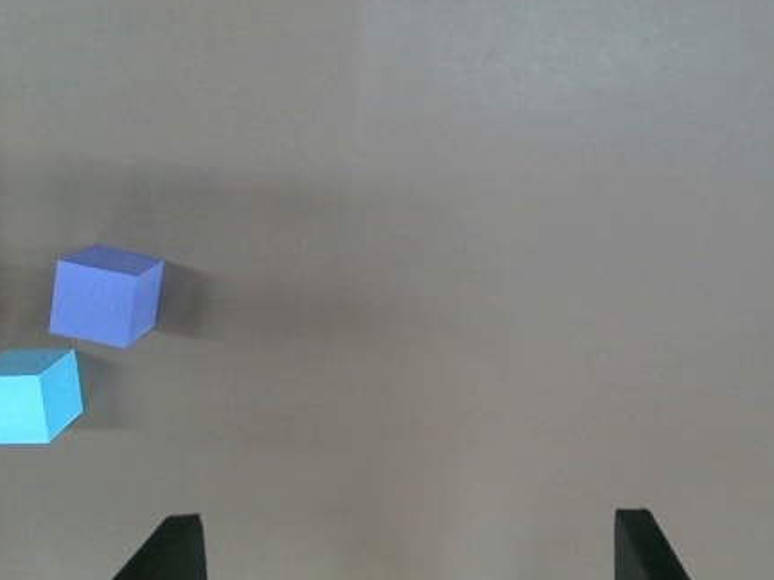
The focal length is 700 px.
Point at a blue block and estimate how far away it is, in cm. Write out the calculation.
Location: (106, 290)
Edge pixels: (55, 285), (157, 305)
Span in the image = sqrt((157 - 55)^2 + (305 - 285)^2) = 104 px
Physical span ≈ 7.8 cm
Depth = focal length * physical span / span in the image = 700 * 7.8 / 104 = 52.5 cm
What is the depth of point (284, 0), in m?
0.544
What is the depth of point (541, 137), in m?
0.579
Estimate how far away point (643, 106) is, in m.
0.578
